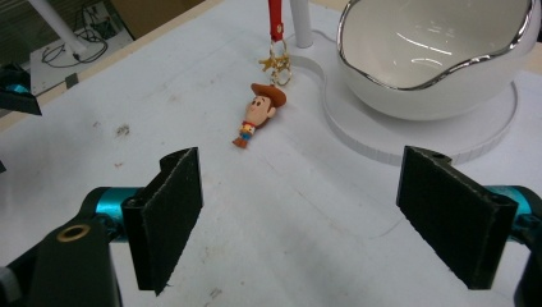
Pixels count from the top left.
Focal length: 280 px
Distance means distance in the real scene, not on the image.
Prompt: how far apart the spot at (258,284) and the spot at (184,82)
Response: 28.0 cm

Prompt: Along the camera's depth axis, how much farther is the spot at (70,163) than the spot at (258,284)?
Response: 12.8 cm

Prompt: I want to know how far the spot at (207,87) is from the camera.
Response: 35.6 cm

Prompt: What is the depth value of the spot at (184,82)?
Response: 37.5 cm

